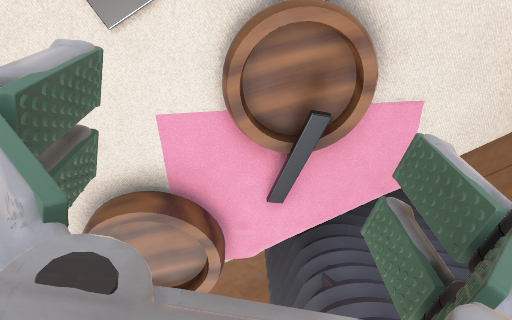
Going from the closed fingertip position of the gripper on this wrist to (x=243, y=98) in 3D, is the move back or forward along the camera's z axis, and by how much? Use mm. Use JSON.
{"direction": "forward", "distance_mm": 265}

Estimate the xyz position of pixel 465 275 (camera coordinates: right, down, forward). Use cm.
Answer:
(40.3, 22.2, 64.9)

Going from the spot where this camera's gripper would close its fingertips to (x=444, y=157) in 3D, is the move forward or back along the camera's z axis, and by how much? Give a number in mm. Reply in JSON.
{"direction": "back", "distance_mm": 19}

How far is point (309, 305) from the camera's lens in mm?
566

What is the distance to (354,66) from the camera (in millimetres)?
387

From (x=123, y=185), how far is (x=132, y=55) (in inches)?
7.14

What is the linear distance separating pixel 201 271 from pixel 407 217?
0.451 metres

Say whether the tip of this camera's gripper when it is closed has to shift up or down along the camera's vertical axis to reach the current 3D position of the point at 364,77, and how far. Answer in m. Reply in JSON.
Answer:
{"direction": "up", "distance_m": 0.090}

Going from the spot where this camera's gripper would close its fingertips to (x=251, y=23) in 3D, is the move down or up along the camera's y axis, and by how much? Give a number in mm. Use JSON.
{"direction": "up", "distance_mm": 138}

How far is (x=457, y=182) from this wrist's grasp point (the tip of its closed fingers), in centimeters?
6.8

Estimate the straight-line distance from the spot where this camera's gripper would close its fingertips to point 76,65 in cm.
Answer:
6.5

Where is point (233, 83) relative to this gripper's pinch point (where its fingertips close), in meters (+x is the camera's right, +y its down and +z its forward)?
(-0.023, -0.082, 0.243)

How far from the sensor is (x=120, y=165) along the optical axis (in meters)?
0.450

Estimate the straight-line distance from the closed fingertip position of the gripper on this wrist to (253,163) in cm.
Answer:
33.1

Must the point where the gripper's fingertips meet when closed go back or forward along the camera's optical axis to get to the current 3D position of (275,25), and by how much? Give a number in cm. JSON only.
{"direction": "forward", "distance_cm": 21.6}

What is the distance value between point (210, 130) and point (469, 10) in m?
0.328

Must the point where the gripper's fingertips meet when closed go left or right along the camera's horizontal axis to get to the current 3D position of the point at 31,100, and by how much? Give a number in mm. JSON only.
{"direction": "left", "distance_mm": 49}

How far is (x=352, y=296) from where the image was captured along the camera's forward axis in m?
0.541

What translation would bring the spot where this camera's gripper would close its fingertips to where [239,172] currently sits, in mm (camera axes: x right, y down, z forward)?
(-21, 20, 337)

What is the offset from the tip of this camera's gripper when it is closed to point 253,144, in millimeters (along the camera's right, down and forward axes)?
(-2, -18, 316)
